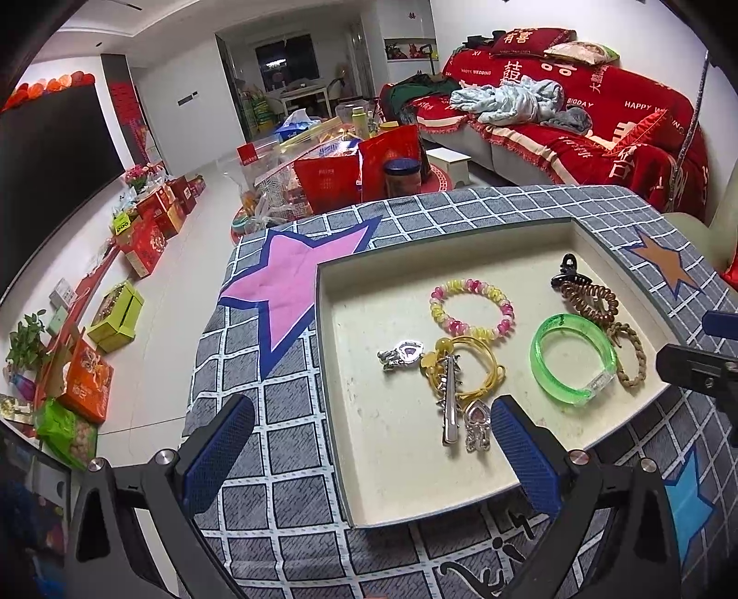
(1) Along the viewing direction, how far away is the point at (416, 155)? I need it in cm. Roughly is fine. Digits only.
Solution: 71
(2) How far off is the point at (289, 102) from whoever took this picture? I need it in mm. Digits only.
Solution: 4113
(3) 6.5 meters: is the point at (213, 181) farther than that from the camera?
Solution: No
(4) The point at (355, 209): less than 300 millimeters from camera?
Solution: No
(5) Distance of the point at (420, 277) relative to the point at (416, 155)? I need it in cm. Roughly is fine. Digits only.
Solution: 62
